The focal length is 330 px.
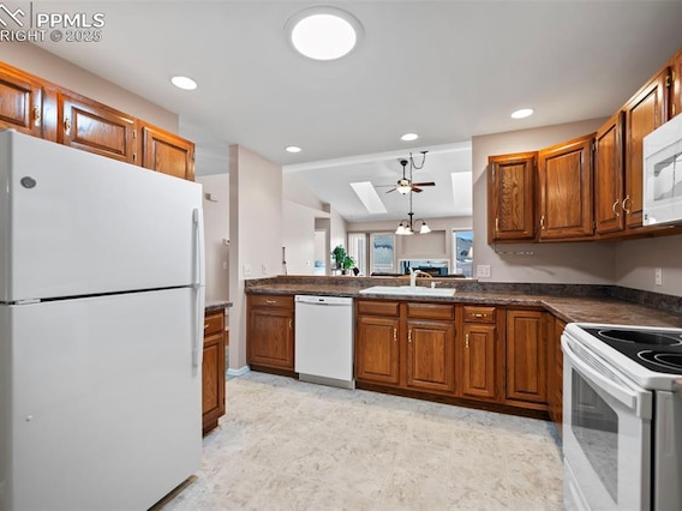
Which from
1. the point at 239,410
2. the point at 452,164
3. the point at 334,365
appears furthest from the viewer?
the point at 452,164

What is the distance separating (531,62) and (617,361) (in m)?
1.77

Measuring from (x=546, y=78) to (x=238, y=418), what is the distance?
10.6 feet

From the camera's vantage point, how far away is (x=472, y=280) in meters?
3.22

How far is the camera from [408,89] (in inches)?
90.3

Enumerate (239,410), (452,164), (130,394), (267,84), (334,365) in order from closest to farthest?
(130,394), (267,84), (239,410), (334,365), (452,164)

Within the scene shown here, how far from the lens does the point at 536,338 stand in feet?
8.22

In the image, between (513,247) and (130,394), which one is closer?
(130,394)

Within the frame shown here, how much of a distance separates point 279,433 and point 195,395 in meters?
0.83

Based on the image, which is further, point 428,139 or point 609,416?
point 428,139

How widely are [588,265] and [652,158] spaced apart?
1725 millimetres

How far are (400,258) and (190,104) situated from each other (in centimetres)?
748

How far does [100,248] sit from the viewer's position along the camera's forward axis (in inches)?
51.6

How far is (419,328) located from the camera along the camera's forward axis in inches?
113

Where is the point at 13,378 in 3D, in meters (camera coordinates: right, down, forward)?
(-1.07, 0.40, 1.07)

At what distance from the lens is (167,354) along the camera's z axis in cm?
160

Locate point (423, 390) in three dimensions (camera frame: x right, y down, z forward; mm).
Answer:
(713, 1171, 2856)

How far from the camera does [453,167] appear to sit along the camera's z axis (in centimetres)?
603

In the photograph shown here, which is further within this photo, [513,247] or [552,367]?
[513,247]

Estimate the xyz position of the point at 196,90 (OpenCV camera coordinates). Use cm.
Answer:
(-101, -116, 230)

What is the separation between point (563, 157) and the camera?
260cm

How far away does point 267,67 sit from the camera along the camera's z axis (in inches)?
79.5

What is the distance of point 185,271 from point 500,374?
242 centimetres
